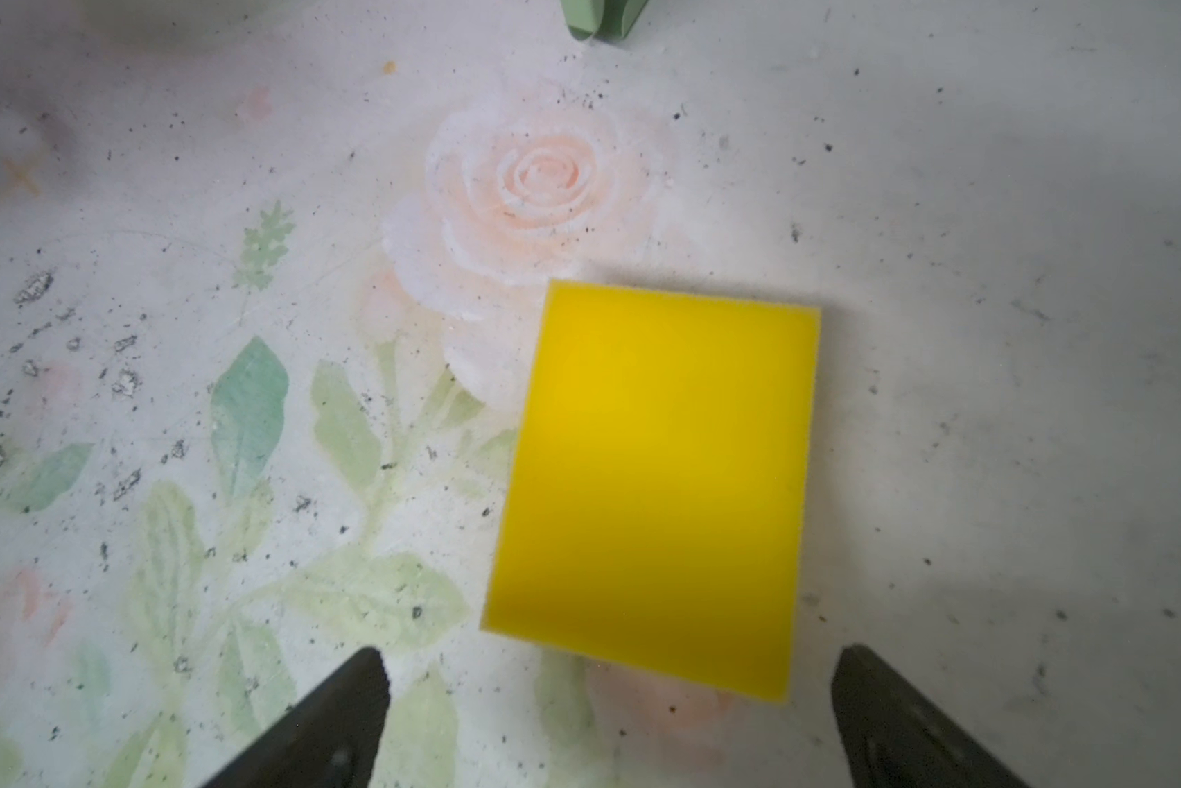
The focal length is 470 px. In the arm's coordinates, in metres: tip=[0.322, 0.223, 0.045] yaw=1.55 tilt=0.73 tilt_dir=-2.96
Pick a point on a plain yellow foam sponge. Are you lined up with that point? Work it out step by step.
Plain yellow foam sponge: pixel (653, 508)
Going straight down, the gripper lands at: (614, 661)
Gap right in the picture ≈ 0.009 m
Gap up in the picture ≈ 0.030 m
Picture right, in the arm's axes = (cos(yaw), sin(yaw)) = (cos(1.55), sin(1.55)) = (0.021, 1.000)
Picture up, in the arm's axes = (-sin(yaw), cos(yaw)) = (-1.000, 0.021)
Move = gap right · picture right + gap up · picture up = 0.009 · (0.021, 1.000) + 0.030 · (-1.000, 0.021) = (-0.030, 0.010) m
Target = tip + move = (0.322, 0.223) + (-0.030, 0.010) = (0.292, 0.233) m
Length of the move = √((-0.030)² + 0.010²) = 0.032 m
Lined up (within 0.02 m)? 0.032 ≥ 0.02, so no
